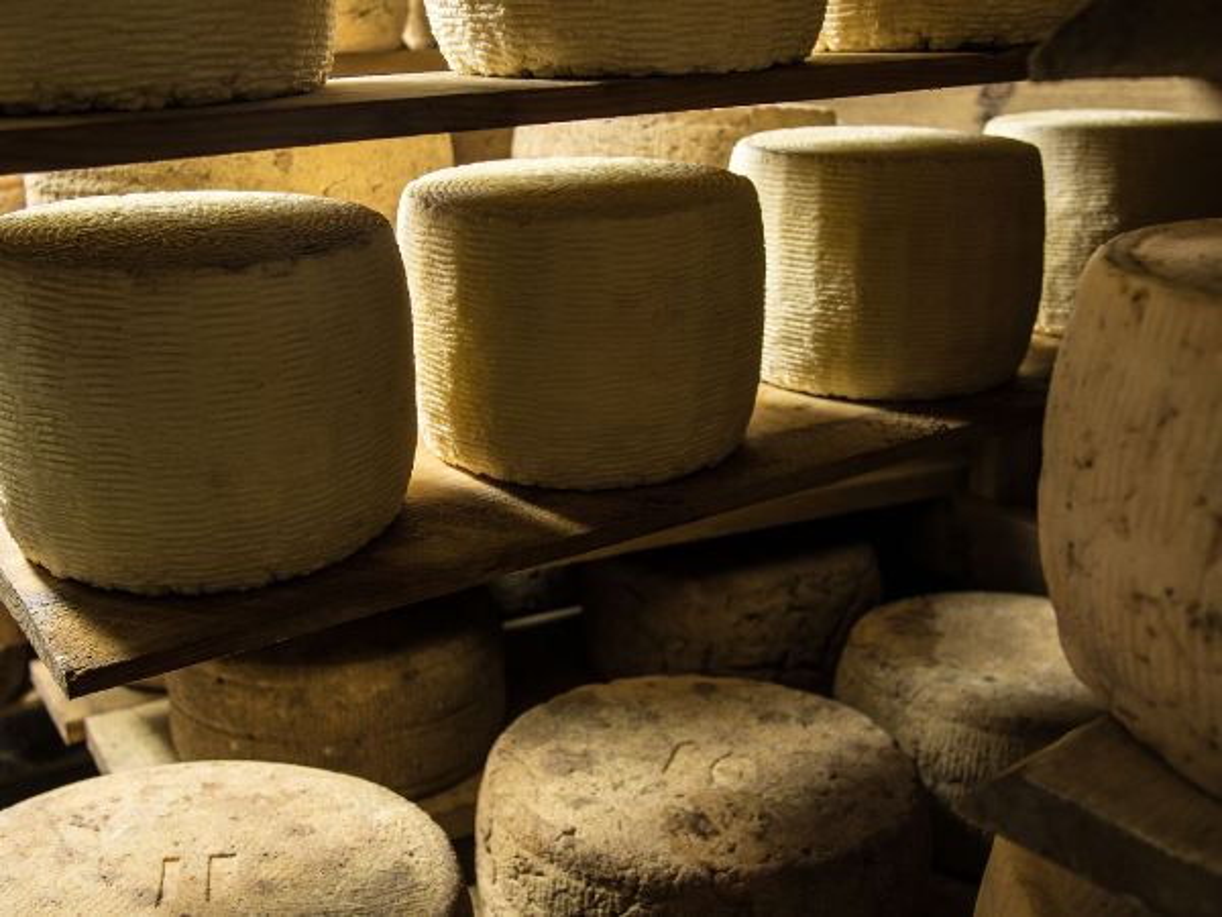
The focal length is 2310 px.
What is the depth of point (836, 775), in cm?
130.9
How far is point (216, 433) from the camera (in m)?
1.10
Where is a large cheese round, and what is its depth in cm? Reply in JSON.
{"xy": [583, 318], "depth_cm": 121.0}
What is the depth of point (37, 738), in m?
1.76
